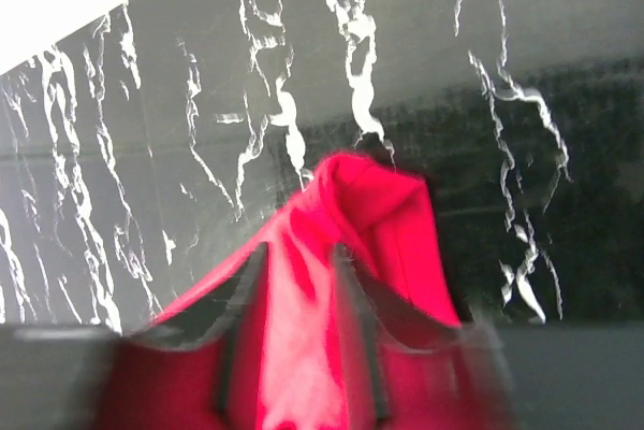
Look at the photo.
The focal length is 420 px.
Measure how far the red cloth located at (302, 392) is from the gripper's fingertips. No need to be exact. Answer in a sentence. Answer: It measures 62 mm.
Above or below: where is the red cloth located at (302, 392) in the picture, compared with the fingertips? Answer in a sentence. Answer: In the picture, the red cloth located at (302, 392) is below the fingertips.
